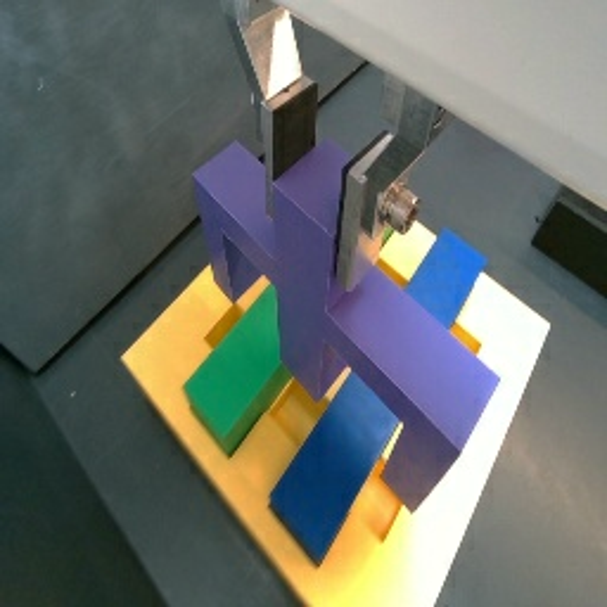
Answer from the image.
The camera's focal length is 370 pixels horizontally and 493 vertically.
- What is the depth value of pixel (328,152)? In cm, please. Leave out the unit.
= 15.3
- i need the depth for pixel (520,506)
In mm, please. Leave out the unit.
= 282
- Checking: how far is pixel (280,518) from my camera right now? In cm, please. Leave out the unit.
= 20.9
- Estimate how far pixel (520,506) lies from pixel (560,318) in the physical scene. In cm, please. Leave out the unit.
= 15.2
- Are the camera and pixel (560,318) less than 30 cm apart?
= no
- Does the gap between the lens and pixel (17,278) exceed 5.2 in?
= yes
